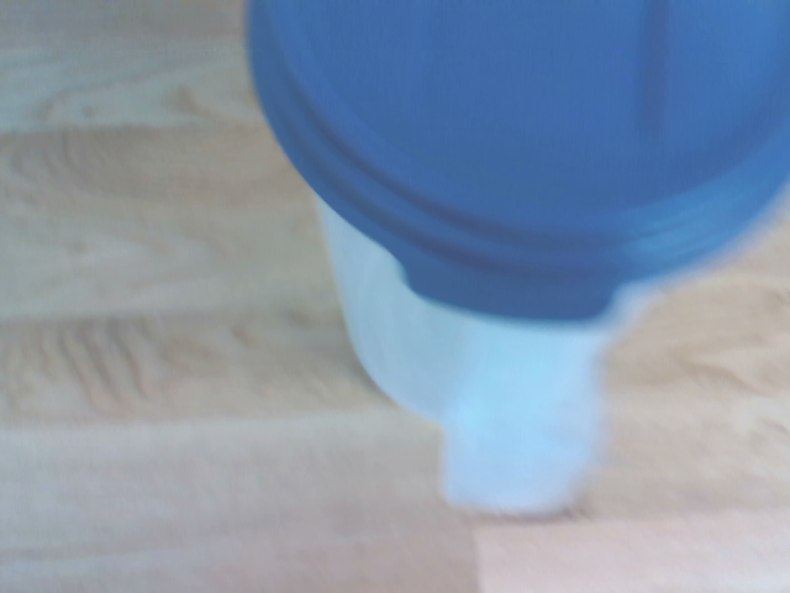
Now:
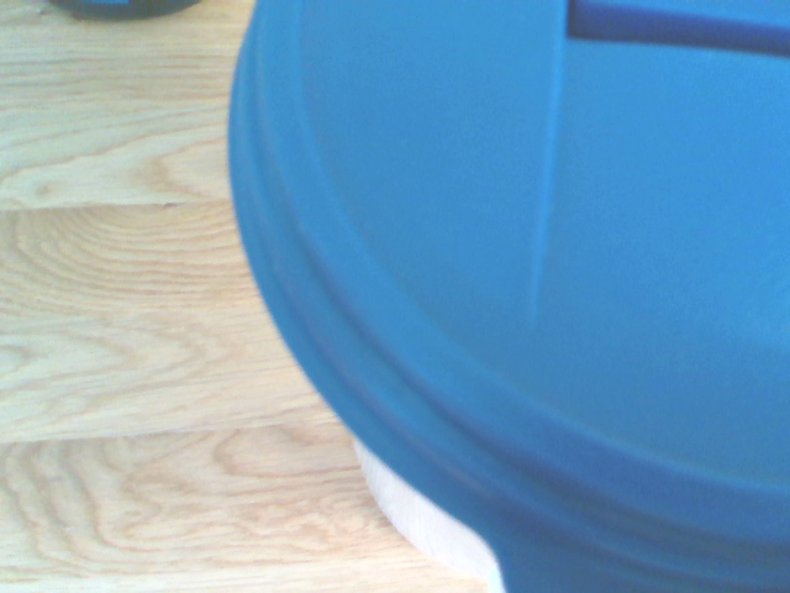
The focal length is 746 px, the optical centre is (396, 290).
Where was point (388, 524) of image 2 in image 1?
[372, 386]
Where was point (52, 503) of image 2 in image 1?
[104, 366]
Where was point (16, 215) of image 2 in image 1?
[67, 131]
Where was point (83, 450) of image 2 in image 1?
[127, 326]
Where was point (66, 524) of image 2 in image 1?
[115, 383]
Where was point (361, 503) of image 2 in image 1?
[350, 372]
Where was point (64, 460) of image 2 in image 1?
[113, 333]
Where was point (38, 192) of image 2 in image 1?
[85, 112]
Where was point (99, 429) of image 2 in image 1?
[140, 310]
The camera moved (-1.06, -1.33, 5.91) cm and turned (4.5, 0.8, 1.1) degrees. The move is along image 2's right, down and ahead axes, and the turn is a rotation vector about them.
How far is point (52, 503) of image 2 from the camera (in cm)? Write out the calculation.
Match in image 1: (104, 366)
Lens distortion: small
With the camera's turn undone = (104, 366) rotated by (-4.5, -0.8, -1.1) degrees = (91, 432)
Shift in y = 432 - 503 = -71 px
Pixels from centre = 432 - 290 = 142 px
Depth = (focal length * move down - pixels from centre * move ahead) / shift = (746 * (-1.33) - 142 * 5.91) / (-71) = (-992.18 - 839.22) / (-71) = -1831.4 / (-71) = 25.8 cm
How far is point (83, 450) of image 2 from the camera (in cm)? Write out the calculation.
Match in image 1: (127, 326)
Lens distortion: small
With the camera's turn undone = (127, 326) rotated by (-4.5, -0.8, -1.1) degrees = (114, 391)
Shift in y = 391 - 450 = -59 px
Pixels from centre = 391 - 290 = 101 px
Depth = (focal length * move down - pixels from centre * move ahead) / shift = (746 * (-1.33) - 101 * 5.91) / (-59) = (-992.18 - 596.91) / (-59) = -1589.09 / (-59) = 26.9 cm
